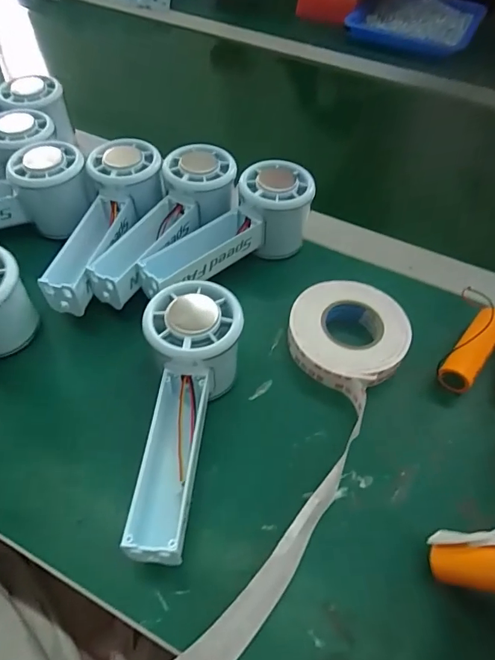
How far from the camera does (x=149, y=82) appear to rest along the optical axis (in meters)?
1.06

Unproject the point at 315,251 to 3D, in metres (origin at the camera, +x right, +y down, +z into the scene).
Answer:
(0.058, -0.067, 0.386)

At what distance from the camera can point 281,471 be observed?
0.27 m

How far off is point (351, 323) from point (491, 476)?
0.438ft

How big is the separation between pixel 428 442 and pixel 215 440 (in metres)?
0.13

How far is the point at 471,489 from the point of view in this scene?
0.27 meters

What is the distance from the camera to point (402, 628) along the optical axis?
8.74 inches

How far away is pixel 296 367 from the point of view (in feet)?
1.04

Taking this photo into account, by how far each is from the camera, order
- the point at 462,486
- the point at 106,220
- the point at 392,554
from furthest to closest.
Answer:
1. the point at 106,220
2. the point at 462,486
3. the point at 392,554

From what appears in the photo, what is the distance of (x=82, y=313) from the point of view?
0.32 meters

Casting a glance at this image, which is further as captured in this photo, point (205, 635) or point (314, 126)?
point (314, 126)

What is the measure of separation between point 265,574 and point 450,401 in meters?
0.17

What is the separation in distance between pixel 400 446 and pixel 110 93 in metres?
1.18

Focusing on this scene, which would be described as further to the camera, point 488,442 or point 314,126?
point 314,126

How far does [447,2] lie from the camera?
734mm

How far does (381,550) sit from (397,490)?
0.04 metres

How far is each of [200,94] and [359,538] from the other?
1.07 metres

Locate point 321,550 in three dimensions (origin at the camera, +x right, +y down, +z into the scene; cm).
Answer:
(4.0, 11.7, 24.2)

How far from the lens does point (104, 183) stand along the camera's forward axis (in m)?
0.35

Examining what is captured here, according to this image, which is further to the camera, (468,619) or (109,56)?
(109,56)

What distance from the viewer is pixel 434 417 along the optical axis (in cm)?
29.9

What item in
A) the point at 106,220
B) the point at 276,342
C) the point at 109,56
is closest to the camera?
the point at 276,342

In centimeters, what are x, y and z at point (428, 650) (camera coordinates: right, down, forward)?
(8.6, 15.3, 21.6)
